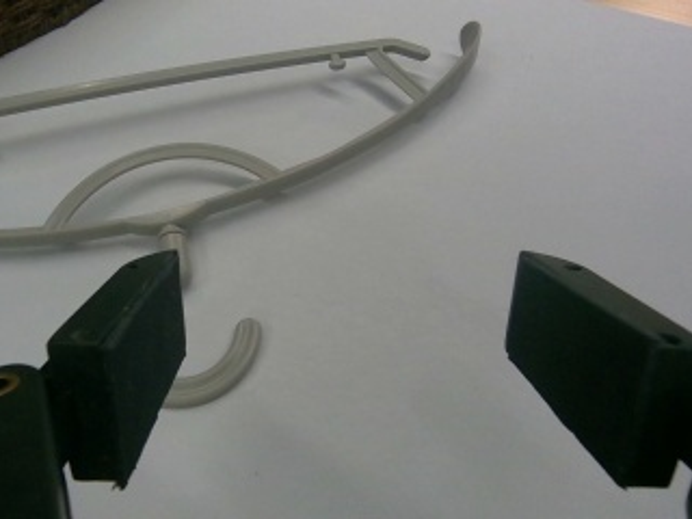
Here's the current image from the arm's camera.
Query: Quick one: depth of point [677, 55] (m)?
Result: It's roughly 0.331 metres from the lens.
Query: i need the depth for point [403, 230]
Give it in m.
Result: It's about 0.238 metres away.
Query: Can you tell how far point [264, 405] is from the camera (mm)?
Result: Around 185 millimetres.
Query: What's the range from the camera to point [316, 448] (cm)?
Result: About 17.8 centimetres.
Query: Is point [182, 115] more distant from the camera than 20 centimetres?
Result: yep
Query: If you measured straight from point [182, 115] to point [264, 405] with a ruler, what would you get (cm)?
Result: Around 18.7 centimetres, point to point.
